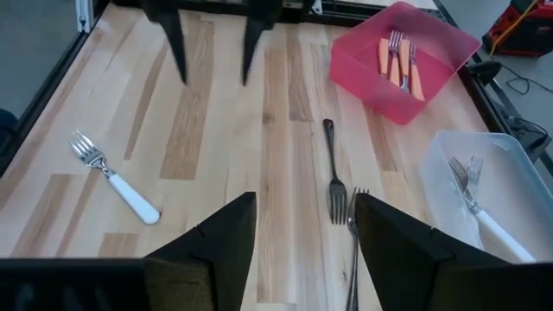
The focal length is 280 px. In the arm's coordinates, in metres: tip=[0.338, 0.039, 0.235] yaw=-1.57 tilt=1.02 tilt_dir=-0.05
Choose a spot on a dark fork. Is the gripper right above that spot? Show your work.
Dark fork: at (339, 193)
Spot straight below the gripper: (269, 308)
Error right in the image ≈ 0.089 m
Error up in the image ≈ 0.139 m
Image right, in the arm's axes = (cos(yaw), sin(yaw)) = (cos(-1.57), sin(-1.57)) = (0.001, -1.000)
Image up, in the arm's axes = (-sin(yaw), cos(yaw)) = (1.000, 0.001)
Move = error right × image right + error up × image up = 0.089 × (0.001, -1.000) + 0.139 × (1.000, 0.001) = (0.139, -0.089) m
Goal = tip + move = (0.338, 0.039) + (0.139, -0.089) = (0.477, -0.050) m
Length of the move = √(0.139² + (-0.089)²) = 0.165 m
Lined up (within 0.02 m)? 0.165 ≥ 0.02, so no
